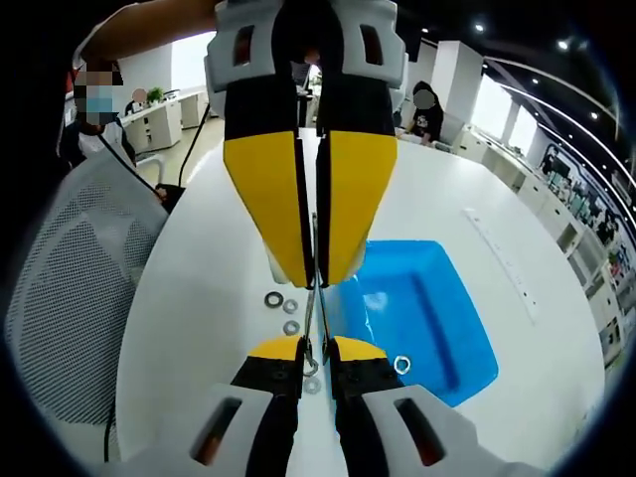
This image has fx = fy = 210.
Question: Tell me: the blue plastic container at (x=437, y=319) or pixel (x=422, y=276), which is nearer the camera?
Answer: blue plastic container at (x=437, y=319)

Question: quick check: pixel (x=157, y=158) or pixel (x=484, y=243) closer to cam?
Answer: pixel (x=484, y=243)

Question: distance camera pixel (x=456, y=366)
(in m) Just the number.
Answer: 0.154

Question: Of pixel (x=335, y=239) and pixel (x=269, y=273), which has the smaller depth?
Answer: pixel (x=335, y=239)

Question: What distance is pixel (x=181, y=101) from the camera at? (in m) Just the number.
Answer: 2.484

